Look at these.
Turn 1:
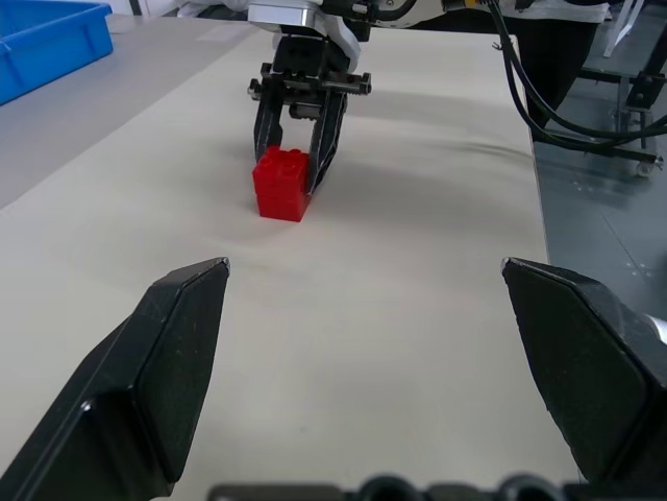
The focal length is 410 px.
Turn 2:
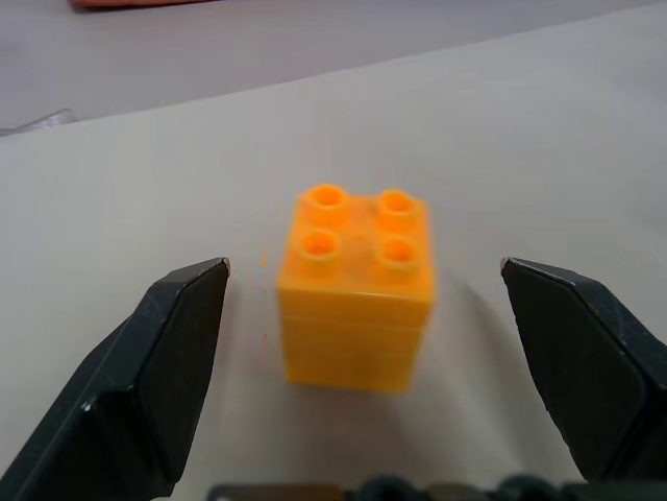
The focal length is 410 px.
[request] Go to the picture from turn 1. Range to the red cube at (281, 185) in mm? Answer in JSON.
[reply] {"value_mm": 271}
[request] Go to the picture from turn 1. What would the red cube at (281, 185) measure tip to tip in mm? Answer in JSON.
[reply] {"value_mm": 50}
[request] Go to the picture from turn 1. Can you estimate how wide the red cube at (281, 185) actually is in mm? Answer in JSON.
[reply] {"value_mm": 35}
